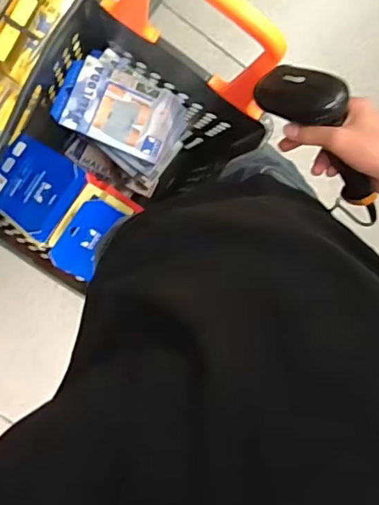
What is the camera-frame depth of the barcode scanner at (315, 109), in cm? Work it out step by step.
Edge pixels: (258, 82), (376, 220)
True size parallel to the image plane ≈ 18.8 cm
Size in the image = sqrt((376 - 258)^2 + (220 - 82)^2) = 182 px
Focal length ≈ 520 px
Distance = focal length * true size / size in the image = 520 * 18.8 / 182 = 53.7 cm
